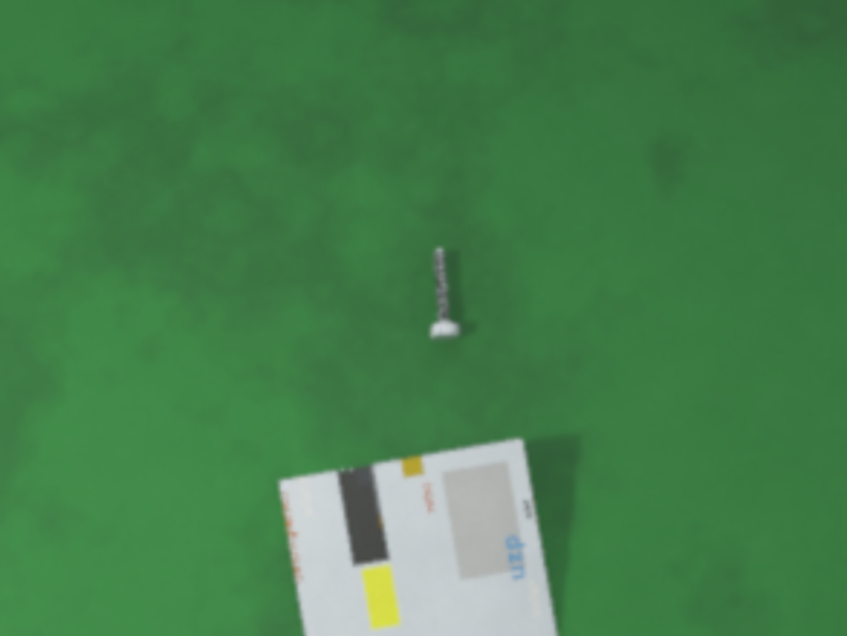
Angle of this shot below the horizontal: 72 deg
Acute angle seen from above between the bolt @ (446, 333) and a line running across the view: 87 deg
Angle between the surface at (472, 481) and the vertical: 72 deg
